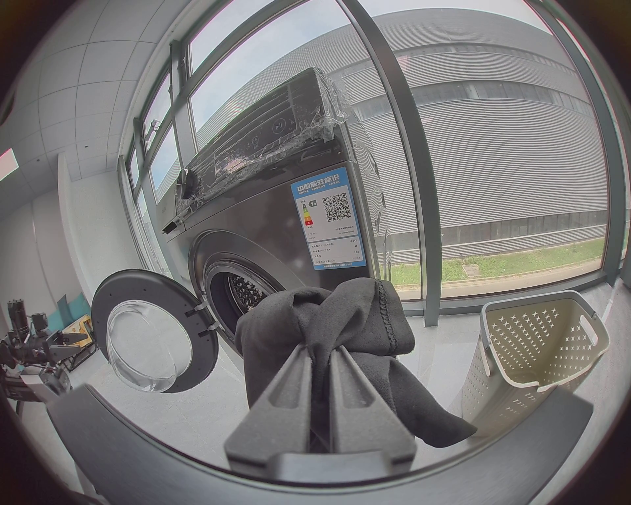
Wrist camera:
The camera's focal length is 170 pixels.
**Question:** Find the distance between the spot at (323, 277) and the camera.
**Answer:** approximately 21.8 centimeters

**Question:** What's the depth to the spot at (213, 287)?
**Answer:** approximately 40.6 centimeters

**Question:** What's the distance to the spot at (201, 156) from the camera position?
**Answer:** approximately 23.7 centimeters

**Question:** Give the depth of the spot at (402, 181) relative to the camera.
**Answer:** approximately 66.0 centimeters

